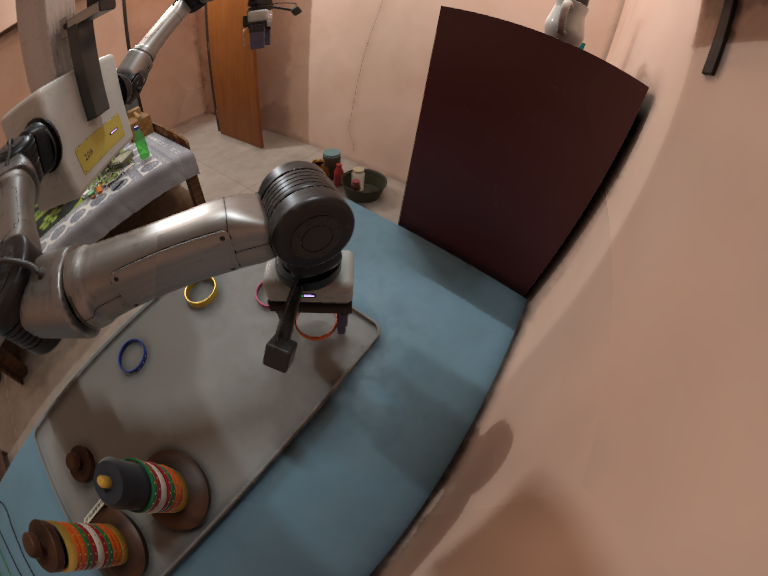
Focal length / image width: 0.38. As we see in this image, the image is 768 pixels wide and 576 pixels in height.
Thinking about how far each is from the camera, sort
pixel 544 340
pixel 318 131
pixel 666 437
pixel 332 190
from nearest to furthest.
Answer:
1. pixel 666 437
2. pixel 332 190
3. pixel 544 340
4. pixel 318 131

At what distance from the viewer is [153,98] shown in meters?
2.159

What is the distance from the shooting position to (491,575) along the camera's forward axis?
9.6 centimetres

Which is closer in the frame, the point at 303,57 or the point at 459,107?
the point at 459,107

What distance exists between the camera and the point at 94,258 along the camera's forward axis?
0.471ft

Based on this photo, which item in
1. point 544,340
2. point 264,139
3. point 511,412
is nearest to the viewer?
point 511,412

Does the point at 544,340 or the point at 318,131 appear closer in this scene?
the point at 544,340

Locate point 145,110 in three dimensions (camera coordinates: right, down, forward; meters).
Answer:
(-2.837, -2.111, 2.165)

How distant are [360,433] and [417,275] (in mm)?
282

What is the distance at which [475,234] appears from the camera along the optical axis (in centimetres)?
50.9

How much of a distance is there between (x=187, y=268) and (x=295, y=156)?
2389 mm

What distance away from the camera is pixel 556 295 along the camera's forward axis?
0.348 metres

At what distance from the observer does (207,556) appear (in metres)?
0.197

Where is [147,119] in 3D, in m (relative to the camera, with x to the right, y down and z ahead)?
(-1.788, -1.274, 1.417)

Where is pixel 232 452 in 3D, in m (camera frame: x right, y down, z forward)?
(-0.189, 0.205, 0.288)

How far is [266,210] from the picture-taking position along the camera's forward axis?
217mm

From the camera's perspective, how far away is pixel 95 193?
1.040 meters

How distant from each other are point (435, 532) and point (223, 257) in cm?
31.0

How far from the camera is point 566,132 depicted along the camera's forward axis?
11.90 inches

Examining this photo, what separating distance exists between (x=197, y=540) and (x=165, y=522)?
45mm

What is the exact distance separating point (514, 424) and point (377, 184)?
6.467 feet

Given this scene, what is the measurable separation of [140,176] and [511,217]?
1.801m

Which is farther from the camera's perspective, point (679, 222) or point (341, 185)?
point (341, 185)
